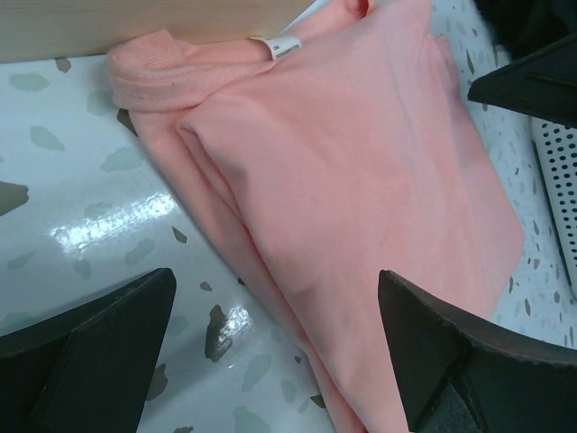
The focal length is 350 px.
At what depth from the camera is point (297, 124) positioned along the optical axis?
6.89 inches

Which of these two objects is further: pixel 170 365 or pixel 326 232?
pixel 326 232

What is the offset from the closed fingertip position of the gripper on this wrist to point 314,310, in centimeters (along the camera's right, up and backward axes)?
(1.8, -1.9, -1.8)

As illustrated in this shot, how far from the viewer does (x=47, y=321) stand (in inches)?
3.51

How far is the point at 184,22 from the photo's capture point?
0.147 metres

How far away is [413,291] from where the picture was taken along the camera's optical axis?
113mm

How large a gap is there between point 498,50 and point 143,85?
17.12 inches

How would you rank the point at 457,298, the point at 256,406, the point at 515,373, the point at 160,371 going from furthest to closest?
the point at 457,298 > the point at 256,406 > the point at 160,371 > the point at 515,373

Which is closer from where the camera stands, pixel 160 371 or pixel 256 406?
pixel 160 371

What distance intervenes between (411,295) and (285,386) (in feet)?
0.346

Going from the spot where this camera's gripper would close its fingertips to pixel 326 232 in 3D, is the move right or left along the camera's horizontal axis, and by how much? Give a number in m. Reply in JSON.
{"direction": "right", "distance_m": 0.024}

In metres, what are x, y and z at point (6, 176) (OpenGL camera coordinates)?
(-0.101, 0.015, -0.122)

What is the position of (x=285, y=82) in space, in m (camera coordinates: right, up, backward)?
(-0.004, 0.067, -0.172)

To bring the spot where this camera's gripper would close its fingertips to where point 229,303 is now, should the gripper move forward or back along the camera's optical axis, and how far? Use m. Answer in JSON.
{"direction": "forward", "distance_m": 0.021}

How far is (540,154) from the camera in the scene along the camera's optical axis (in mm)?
440

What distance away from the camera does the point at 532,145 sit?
0.449 metres

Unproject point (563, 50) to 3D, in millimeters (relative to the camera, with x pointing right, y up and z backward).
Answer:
(172, 108, -223)

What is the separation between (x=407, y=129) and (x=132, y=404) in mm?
209

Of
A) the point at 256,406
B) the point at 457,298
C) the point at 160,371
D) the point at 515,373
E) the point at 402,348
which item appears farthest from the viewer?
the point at 457,298

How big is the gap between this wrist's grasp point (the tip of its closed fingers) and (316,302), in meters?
0.030

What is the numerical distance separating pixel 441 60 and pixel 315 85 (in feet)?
0.538

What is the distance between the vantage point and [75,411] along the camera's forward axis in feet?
0.265

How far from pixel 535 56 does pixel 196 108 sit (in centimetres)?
22.6

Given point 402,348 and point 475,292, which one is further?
point 475,292

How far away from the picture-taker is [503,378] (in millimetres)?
62

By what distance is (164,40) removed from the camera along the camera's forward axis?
14.7 centimetres

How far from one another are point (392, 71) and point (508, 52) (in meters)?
0.308
